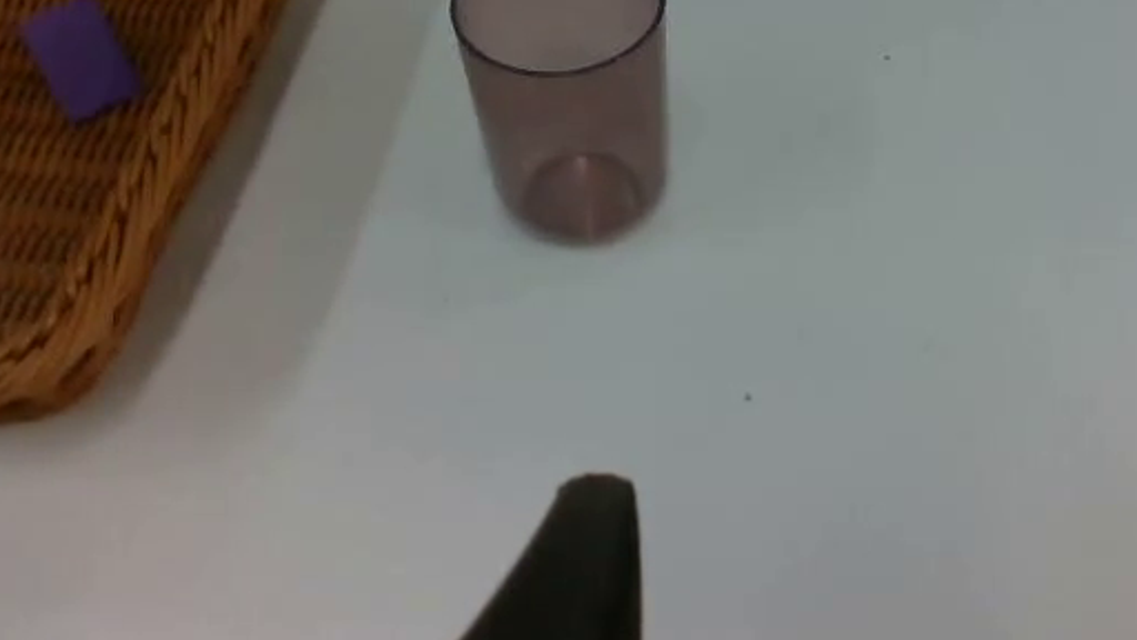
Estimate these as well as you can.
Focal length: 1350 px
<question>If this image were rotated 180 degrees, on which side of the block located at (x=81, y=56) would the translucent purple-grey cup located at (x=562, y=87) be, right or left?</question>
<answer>Left</answer>
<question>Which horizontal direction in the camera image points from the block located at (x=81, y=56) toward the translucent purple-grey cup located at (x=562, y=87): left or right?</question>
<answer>Right</answer>
